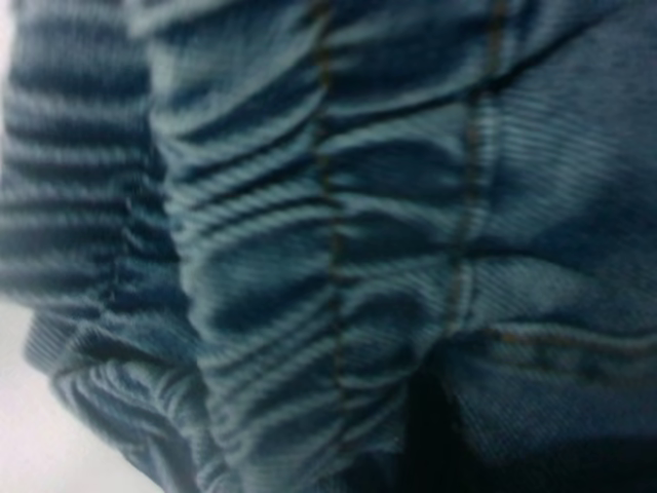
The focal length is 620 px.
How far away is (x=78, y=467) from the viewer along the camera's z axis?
0.521 ft

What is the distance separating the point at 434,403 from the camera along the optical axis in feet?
0.372

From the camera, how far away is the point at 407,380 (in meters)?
0.124

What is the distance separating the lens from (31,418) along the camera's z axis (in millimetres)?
156

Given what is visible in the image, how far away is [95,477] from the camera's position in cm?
15.9
